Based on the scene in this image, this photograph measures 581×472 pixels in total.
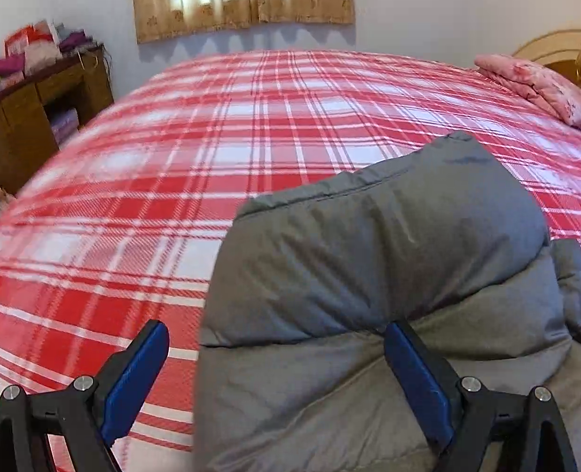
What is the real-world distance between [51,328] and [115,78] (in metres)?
2.28

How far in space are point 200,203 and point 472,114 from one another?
1.873ft

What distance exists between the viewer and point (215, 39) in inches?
62.89

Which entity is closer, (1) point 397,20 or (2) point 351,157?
(2) point 351,157

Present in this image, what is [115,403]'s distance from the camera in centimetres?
5.8

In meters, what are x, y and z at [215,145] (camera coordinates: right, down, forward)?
(-0.098, -0.120, 0.359)

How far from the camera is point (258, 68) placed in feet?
2.38

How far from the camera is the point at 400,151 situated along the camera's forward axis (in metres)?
0.34

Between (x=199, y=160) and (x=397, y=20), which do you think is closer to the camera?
(x=199, y=160)

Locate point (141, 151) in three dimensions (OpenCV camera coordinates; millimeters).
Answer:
(-208, -120, 356)

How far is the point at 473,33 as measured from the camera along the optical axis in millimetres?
1457

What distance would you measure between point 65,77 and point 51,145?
18.49 inches

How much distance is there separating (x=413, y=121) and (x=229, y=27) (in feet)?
5.57

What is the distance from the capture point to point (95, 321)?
0.552 ft

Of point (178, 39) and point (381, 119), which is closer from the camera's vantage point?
point (381, 119)

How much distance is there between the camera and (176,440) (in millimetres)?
118

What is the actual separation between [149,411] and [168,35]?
6.946ft

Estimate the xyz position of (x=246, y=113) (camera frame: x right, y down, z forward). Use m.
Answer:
(-0.071, -0.201, 0.442)

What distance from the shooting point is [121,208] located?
0.26 metres

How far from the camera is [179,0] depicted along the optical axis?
51.77 inches

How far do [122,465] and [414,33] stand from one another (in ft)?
7.73

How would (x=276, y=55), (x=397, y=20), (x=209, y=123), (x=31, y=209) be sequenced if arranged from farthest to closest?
(x=397, y=20) → (x=276, y=55) → (x=209, y=123) → (x=31, y=209)

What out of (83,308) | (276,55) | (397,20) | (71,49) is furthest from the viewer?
(397,20)
